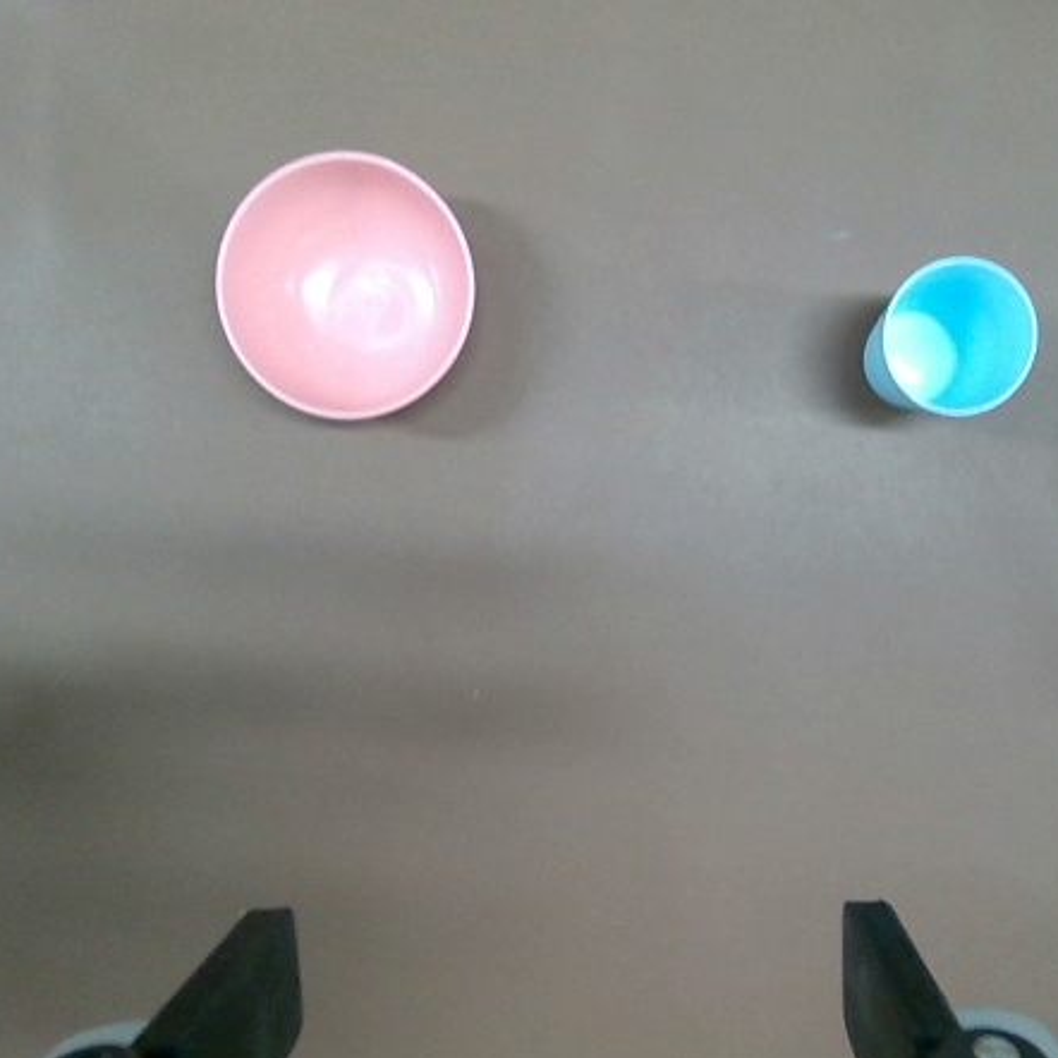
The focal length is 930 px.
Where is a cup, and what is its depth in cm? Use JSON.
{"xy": [951, 348], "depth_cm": 52.4}
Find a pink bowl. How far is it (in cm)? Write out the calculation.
Pixel: (345, 274)
Opposite edges: (344, 151), (344, 417)
Size in pixels = 417 - 151 = 266 px
True size ≈ 13.6 cm
Distance from the camera = focal length · true size / size in pixels = 930 · 13.6 / 266 = 47.5 cm
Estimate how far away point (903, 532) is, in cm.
54.1
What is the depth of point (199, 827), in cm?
56.0
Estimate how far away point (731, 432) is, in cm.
53.5
